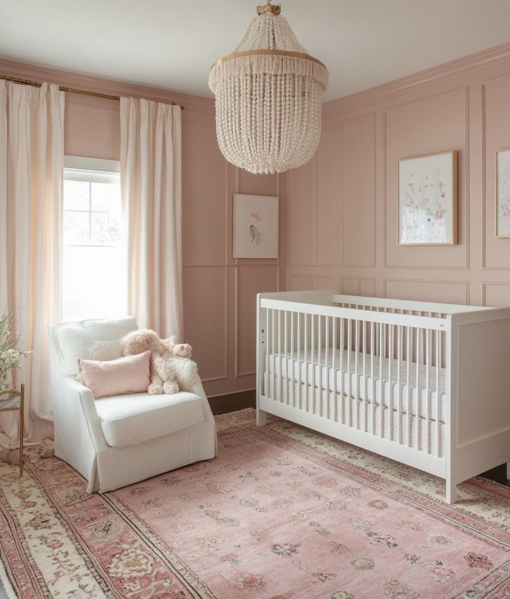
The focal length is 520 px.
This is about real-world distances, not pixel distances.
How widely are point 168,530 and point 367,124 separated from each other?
3.17 metres

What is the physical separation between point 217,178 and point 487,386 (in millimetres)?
2690

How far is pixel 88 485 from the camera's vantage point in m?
2.72

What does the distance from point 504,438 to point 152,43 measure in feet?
9.92

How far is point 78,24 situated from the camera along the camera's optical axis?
9.46ft

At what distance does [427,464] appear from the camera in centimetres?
269

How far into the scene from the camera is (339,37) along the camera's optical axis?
9.96 ft

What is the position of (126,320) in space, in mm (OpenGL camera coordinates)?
(-864, -142, -3523)

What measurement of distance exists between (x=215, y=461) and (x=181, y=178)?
222cm

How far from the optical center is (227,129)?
2.45 metres

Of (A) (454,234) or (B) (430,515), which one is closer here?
(B) (430,515)

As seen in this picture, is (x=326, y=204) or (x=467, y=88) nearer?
(x=467, y=88)

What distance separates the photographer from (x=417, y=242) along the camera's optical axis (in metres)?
3.67

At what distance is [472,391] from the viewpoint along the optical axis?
103 inches

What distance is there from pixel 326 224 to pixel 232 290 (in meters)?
0.98

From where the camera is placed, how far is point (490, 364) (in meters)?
2.72

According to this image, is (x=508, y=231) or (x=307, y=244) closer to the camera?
(x=508, y=231)

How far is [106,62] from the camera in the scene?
3.45 meters

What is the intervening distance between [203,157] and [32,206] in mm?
1445

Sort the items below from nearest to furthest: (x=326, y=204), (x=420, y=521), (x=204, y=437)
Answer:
(x=420, y=521) < (x=204, y=437) < (x=326, y=204)

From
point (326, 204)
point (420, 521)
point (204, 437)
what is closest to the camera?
point (420, 521)

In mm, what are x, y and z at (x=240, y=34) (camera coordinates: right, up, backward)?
(-86, 1528, -3020)

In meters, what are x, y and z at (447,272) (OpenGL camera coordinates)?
(1.29, 0.18, -3.51)
